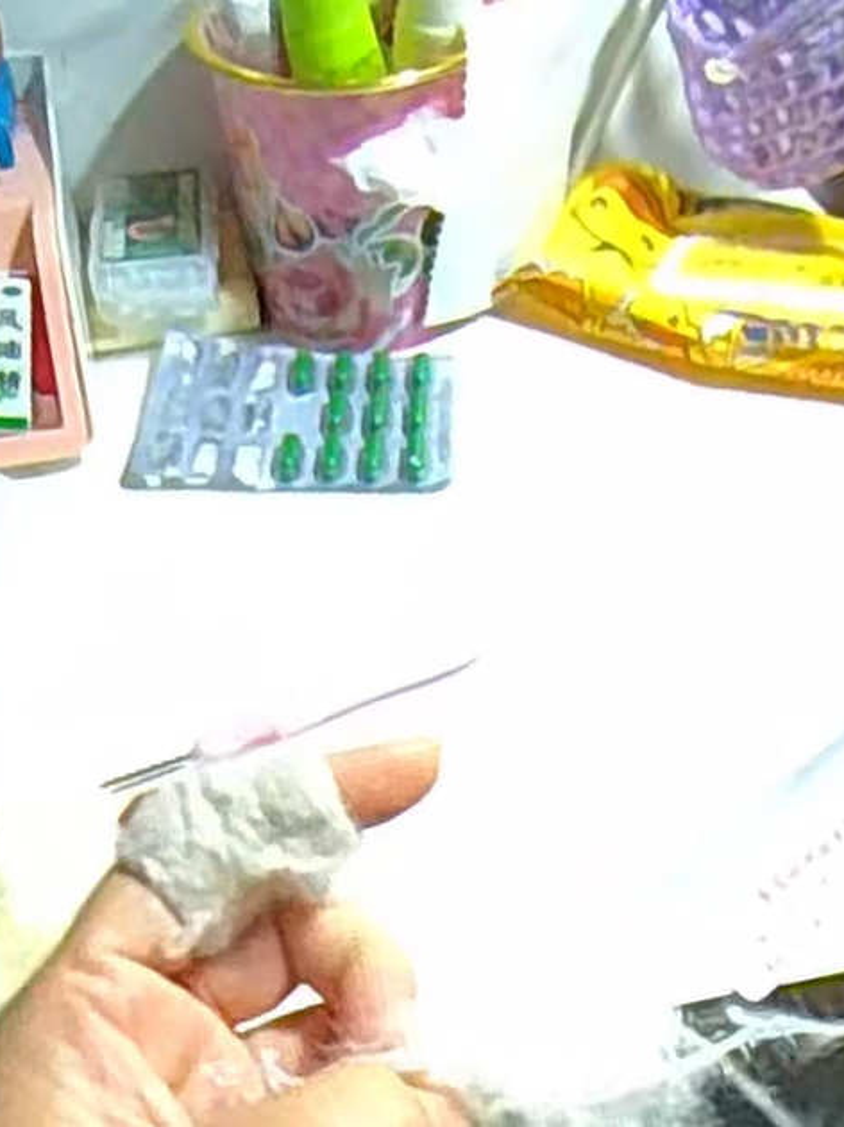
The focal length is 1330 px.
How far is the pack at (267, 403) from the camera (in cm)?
51.4
